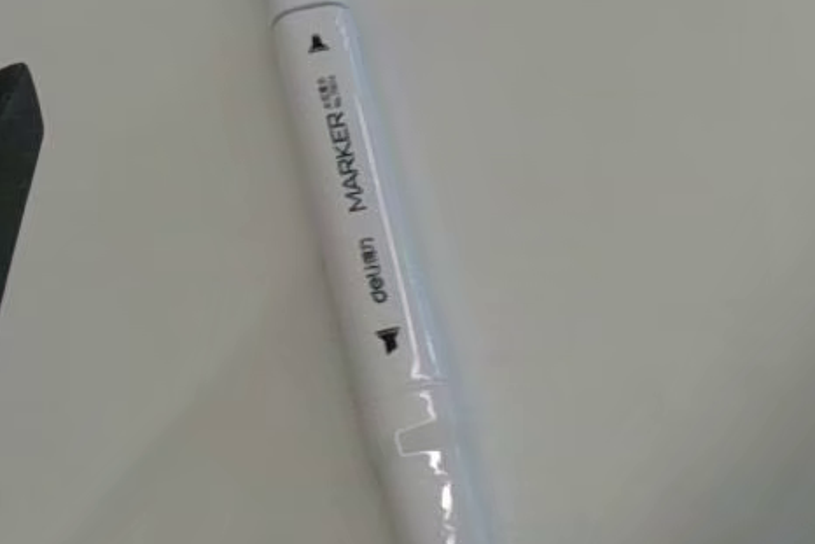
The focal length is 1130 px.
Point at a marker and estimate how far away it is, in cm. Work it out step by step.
Pixel: (413, 425)
Opposite edges: (327, 275), (411, 252)
Apparent span = √((411 - 327)² + (275 - 252)²) = 87 px
Physical span ≈ 1.5 cm
Distance from the camera = focal length · physical span / apparent span = 1130 · 1.5 / 87 = 19.5 cm
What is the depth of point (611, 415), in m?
0.190
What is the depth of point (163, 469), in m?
0.190
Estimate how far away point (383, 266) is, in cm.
19.2
